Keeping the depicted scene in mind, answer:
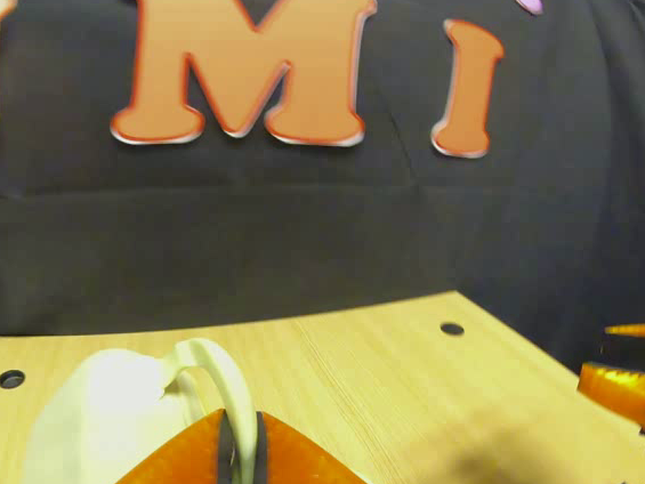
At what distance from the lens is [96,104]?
15.94 inches

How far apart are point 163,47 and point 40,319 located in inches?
23.15

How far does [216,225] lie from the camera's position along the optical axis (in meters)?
0.573

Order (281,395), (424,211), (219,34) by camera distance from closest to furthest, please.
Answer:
1. (219,34)
2. (281,395)
3. (424,211)

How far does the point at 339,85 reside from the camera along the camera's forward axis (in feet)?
1.734

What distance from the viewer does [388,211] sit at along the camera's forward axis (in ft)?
2.273

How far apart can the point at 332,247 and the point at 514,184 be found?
0.434 metres

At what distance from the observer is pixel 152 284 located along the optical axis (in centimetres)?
57.7

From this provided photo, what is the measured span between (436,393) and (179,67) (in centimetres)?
71.2

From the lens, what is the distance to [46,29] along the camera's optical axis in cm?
31.3

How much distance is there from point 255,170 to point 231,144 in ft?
0.202

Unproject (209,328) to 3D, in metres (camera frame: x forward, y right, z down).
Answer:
(0.665, -0.215, 0.191)

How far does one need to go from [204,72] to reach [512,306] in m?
0.838

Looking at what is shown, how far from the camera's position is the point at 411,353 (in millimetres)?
682

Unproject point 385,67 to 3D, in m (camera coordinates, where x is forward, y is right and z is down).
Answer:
(0.550, 0.120, -0.330)

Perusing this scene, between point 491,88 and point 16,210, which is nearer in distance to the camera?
point 16,210

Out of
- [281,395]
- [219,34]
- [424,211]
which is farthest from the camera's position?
[424,211]

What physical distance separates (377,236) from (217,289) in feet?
1.066

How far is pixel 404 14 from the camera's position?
513 mm

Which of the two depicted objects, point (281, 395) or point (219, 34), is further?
point (281, 395)

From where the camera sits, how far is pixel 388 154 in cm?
63.2

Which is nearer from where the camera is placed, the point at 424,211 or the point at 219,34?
the point at 219,34

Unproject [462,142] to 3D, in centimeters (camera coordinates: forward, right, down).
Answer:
(67.9, 29.2, -22.6)
